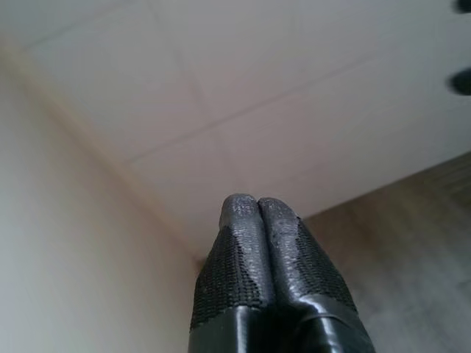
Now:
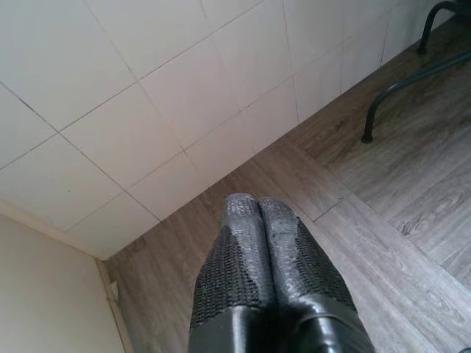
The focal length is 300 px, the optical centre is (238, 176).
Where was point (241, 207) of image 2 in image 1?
moved
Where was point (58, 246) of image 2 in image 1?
[168, 237]
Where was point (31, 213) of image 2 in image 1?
[157, 198]
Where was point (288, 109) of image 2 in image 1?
[441, 145]
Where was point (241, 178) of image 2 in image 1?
[364, 210]
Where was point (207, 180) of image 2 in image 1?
[325, 203]
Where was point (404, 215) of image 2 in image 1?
out of view
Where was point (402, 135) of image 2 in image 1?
out of view
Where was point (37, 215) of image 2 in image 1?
[160, 201]
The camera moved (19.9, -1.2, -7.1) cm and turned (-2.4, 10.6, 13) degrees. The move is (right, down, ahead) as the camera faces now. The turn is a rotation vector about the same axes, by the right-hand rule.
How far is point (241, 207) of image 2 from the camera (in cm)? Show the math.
In image 1: it moved, so can't triangulate
Estimated depth ~ 7.6 cm
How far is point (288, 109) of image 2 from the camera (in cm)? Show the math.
In image 1: (441, 145)
Lens distortion: small
With the camera's turn undone = (441, 145) rotated by (2.4, -10.6, -13) degrees = (358, 101)
Disparity in x = 358 - 288 = 70 px
Pixels from centre = 358 - 238 = 120 px
Depth = (focal length * move right - pixels from centre * move ahead) / disparity = (300 * 19.9 - 120 * (-7.1)) / 70 = (5970 - (-852)) / 70 = 6822 / 70 = 97.5 cm
